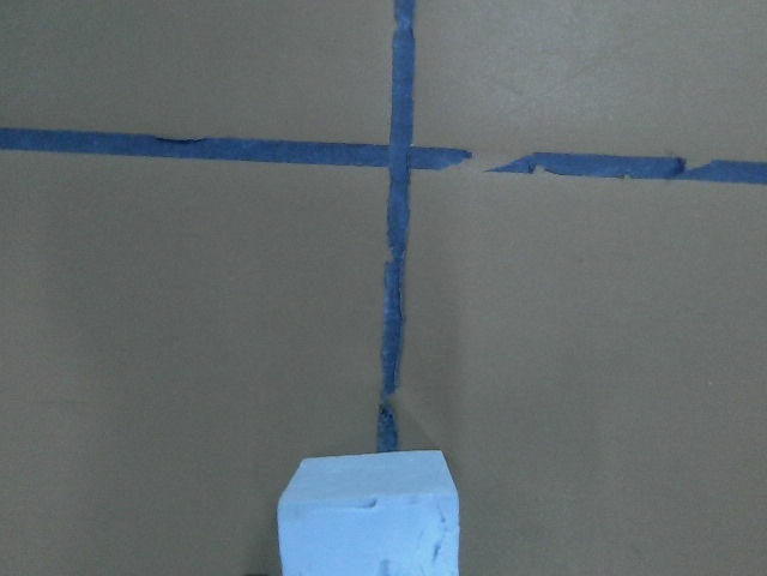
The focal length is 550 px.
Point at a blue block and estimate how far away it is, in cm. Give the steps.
Position in the image: (368, 515)
Edges: (278, 513), (458, 513)
Apparent size = 458 − 278 = 180 px
Real size ≈ 5.9 cm
Distance = focal length × real size ÷ apparent size = 550 × 5.9 ÷ 180 = 18.0 cm
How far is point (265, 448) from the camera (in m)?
0.239
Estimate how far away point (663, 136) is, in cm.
24.8
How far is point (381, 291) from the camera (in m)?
0.243
